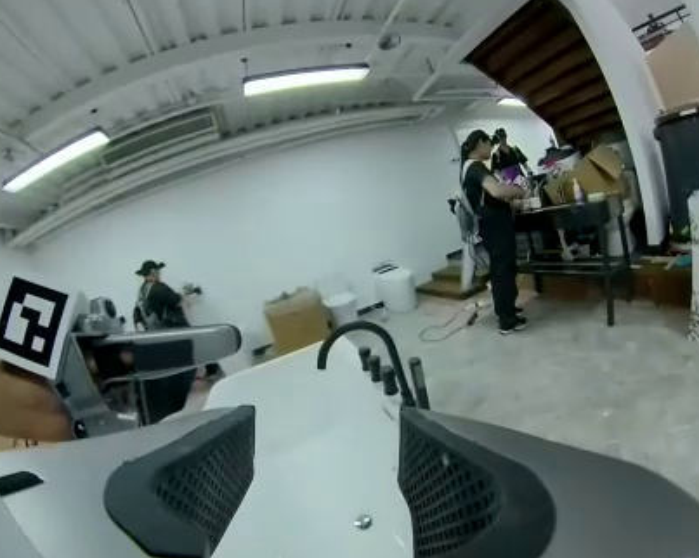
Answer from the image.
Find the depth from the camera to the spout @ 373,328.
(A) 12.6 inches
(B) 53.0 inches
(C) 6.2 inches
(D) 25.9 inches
(D)
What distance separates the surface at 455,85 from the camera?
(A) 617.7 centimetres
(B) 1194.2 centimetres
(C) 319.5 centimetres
(C)
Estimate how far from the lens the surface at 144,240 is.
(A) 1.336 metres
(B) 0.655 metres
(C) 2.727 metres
(C)
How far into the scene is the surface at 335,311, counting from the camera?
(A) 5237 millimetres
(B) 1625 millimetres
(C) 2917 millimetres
(C)
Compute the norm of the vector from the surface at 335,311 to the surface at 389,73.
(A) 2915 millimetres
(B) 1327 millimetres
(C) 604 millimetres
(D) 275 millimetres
(A)
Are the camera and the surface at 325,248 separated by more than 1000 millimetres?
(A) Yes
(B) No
(A)
